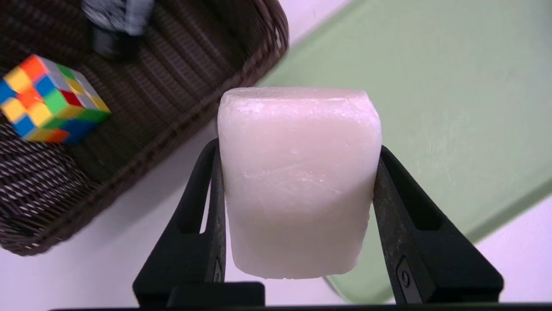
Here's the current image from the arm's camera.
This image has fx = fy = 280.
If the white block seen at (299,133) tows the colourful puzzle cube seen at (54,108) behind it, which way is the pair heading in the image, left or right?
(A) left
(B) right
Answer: (B)
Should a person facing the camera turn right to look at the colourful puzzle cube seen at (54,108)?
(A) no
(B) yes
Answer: (B)
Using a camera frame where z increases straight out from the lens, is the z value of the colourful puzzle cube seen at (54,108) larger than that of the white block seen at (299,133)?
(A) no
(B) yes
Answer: (B)
